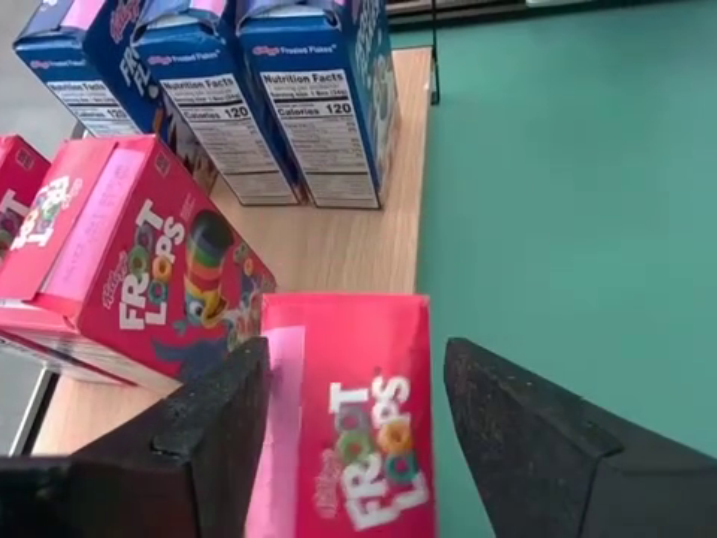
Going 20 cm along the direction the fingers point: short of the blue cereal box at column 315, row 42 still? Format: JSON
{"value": false}

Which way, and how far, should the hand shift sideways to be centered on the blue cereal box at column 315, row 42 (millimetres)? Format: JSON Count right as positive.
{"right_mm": -10}

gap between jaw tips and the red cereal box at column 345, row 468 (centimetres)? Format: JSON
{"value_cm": 2.4}

